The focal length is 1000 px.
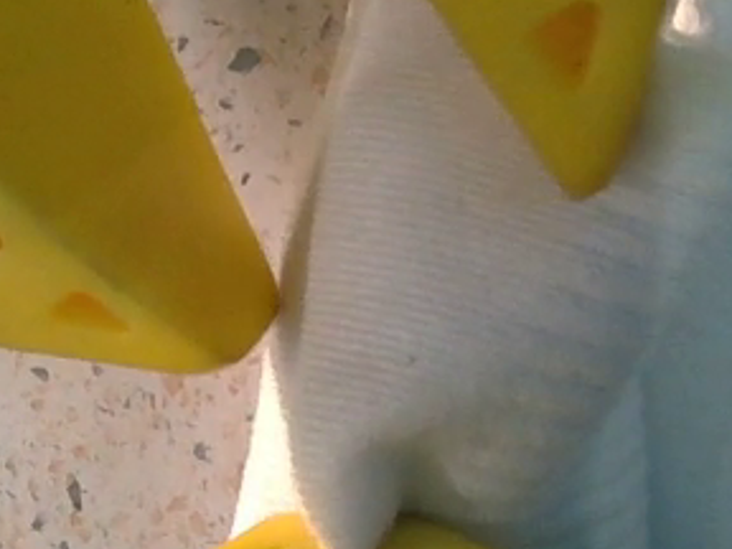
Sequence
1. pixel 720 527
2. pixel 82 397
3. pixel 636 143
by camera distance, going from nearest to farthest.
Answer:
pixel 636 143
pixel 720 527
pixel 82 397

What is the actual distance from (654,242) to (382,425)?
2.6 cm

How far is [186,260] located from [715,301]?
0.186 feet

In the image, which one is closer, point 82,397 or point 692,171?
point 692,171

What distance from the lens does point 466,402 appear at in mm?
81

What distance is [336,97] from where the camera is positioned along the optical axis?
8.9 cm

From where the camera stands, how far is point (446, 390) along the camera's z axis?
0.263 ft

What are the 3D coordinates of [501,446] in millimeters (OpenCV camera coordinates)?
(11, 14, 83)

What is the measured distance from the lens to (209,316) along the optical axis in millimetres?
87

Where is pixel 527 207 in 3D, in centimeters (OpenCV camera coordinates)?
(1.3, -0.5, 7.9)

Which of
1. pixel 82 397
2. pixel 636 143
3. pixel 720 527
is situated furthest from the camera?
pixel 82 397

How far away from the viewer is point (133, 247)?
0.08 meters

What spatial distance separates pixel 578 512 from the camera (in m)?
0.09

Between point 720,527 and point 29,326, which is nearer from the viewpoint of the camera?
point 29,326

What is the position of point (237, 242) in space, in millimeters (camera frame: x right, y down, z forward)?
(-12, -3, 95)

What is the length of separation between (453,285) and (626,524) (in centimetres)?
3.5

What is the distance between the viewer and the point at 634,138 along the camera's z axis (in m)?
0.08

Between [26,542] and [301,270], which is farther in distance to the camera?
[26,542]

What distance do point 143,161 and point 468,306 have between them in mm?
32

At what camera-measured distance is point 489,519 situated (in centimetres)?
8.7

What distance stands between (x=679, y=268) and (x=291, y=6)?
74 millimetres

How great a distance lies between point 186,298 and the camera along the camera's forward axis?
0.09 m

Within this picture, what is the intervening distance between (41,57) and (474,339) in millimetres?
42
